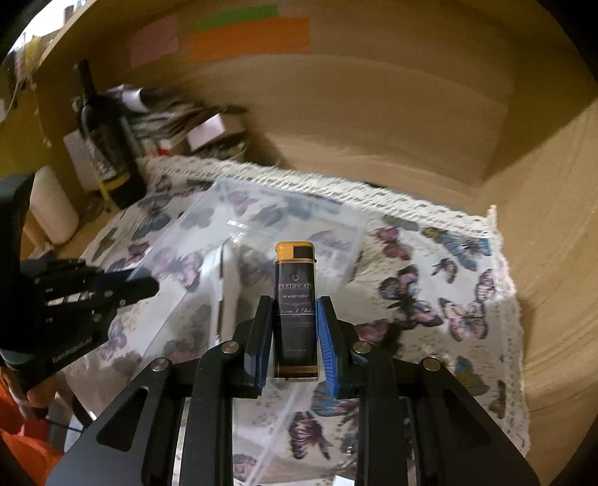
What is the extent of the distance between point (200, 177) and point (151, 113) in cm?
15.3

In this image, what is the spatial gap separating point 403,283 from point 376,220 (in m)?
0.097

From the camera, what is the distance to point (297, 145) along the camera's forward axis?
1.215 feet

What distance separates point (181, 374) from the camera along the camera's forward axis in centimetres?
6.7

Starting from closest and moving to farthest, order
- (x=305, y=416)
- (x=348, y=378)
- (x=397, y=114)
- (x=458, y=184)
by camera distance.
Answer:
(x=348, y=378)
(x=305, y=416)
(x=397, y=114)
(x=458, y=184)

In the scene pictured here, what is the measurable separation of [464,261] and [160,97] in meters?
0.554

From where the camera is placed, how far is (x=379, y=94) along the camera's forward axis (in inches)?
10.35

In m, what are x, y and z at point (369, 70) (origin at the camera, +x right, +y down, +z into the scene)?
(0.107, -0.248, 0.240)

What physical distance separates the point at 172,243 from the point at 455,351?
356mm

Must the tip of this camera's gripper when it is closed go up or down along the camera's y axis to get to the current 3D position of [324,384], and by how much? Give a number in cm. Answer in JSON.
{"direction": "down", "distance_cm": 8.0}

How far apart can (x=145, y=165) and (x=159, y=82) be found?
186 mm

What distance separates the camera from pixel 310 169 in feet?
1.303

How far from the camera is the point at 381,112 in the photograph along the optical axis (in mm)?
283

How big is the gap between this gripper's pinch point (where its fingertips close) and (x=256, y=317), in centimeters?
3.6

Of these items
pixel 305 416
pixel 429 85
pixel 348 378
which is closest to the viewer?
pixel 348 378

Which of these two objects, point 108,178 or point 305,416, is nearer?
point 305,416

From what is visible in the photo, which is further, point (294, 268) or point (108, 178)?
point (108, 178)

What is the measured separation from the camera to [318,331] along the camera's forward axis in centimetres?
10.7

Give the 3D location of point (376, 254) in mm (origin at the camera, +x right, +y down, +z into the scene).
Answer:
(98, 8, 260)

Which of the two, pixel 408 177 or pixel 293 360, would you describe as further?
pixel 408 177

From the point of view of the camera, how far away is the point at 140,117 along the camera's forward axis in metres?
0.278

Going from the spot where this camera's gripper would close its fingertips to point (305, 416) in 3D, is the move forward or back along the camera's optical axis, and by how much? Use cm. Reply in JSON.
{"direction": "forward", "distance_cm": 2.3}

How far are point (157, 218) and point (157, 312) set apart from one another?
0.154 meters

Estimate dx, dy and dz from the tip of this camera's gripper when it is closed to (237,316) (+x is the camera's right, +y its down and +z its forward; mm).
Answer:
(-54, 29, 79)

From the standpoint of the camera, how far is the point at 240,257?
0.845ft

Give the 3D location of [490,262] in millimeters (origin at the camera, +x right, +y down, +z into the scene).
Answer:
(272, 20, 232)

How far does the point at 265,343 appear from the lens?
0.278ft
